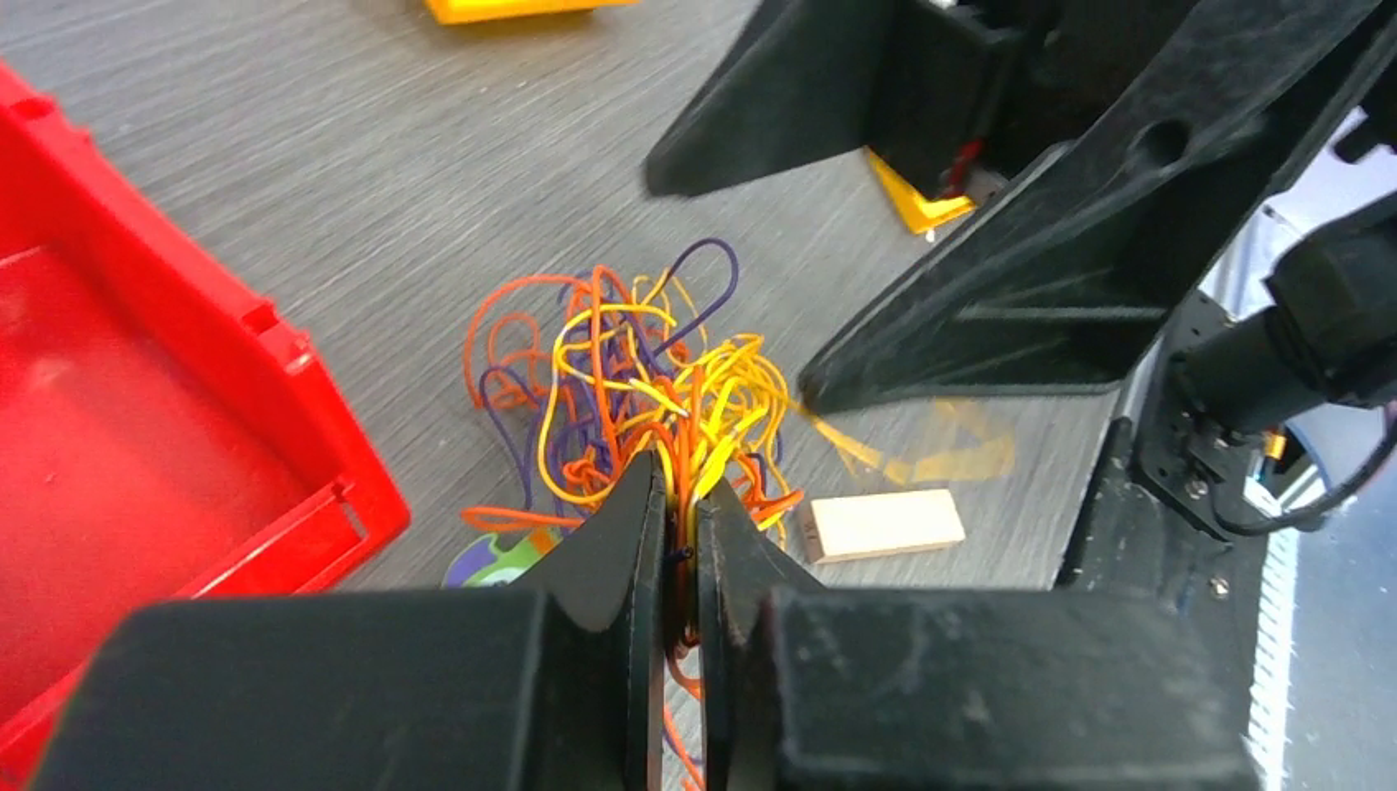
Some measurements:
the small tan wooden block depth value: 0.31 m
